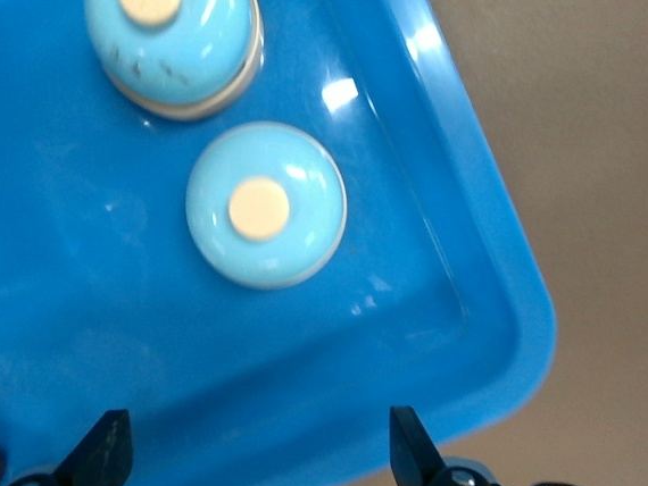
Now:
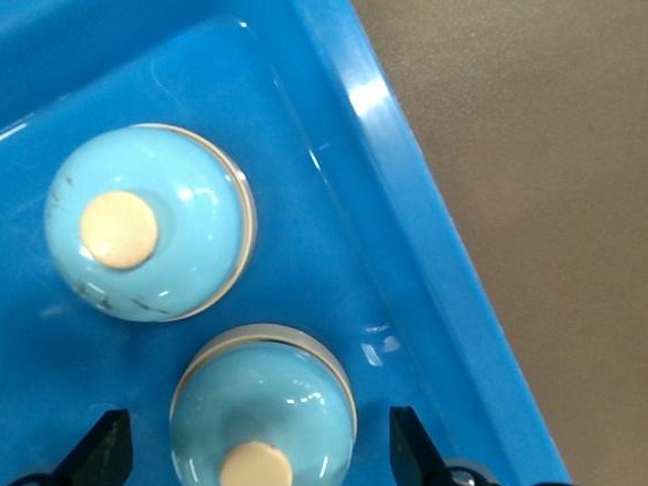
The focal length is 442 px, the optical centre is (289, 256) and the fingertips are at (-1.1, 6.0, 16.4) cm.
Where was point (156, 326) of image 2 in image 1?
[173, 126]
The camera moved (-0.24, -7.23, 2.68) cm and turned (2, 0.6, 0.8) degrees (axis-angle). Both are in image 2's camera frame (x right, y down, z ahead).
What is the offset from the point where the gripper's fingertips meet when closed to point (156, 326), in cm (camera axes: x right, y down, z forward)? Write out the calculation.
In image 1: (173, 126)
Lens distortion: small
Without the rotation = (173, 126) rotated by (-2, -0.6, -0.8) degrees = (167, 144)
Disparity in y = 144 - 326 = -182 px
Pixels from centre = 144 - 256 = -112 px
Depth = (focal length × move down - pixels from centre × move ahead) / disparity = (442 × (-7.23) - (-112) × 2.68) / (-182) = (-3195.66 - (-300.16)) / (-182) = -2895.5 / (-182) = 15.9 cm
Right of the camera = (x - centre x) × depth / focal length = (156 - 289) × 15.9 / 442 = -4.8 cm
Down from the camera = (y - centre y) × depth / focal length = (326 - 256) × 15.9 / 442 = 2.5 cm
Offset = (right, down, depth) - fingertips = (-4.8, 2.5, 15.9) - (-1.1, 6.0, 16.4) = (-3.7, -3.5, -0.5) cm
Between the fingers? no
